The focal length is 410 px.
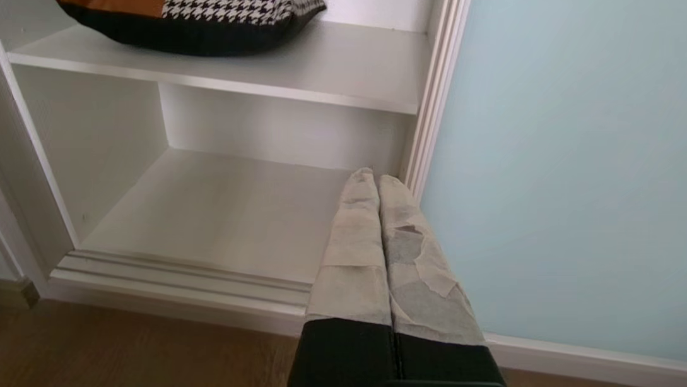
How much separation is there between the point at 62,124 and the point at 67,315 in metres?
0.425

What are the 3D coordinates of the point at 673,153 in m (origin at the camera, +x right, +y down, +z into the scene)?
(0.458, -0.056, 0.569)

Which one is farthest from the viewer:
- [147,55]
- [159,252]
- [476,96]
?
[159,252]

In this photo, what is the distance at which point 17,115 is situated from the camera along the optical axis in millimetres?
751

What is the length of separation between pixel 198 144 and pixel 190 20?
0.678 metres

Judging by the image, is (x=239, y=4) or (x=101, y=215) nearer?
(x=239, y=4)

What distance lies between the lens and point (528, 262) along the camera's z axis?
0.708 m

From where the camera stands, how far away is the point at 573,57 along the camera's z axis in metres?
0.515

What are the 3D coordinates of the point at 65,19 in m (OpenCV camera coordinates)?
(-0.564, -0.351, 0.813)

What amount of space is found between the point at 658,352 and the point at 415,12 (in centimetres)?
90.9

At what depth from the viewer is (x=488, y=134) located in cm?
58.6

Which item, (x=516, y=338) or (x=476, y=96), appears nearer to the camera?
(x=476, y=96)

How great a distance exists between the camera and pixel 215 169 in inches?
49.03

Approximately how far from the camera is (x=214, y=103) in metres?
1.221

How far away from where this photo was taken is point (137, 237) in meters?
0.990

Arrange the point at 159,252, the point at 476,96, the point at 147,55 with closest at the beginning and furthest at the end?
the point at 476,96, the point at 147,55, the point at 159,252

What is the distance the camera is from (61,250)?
0.911m

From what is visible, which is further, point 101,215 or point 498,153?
point 101,215

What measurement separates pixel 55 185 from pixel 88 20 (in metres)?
0.366

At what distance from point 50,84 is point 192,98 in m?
0.443

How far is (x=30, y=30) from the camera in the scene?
0.735 m

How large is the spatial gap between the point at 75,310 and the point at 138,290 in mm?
167

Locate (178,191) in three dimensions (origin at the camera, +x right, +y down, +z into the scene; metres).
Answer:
(-0.471, -0.006, 1.141)
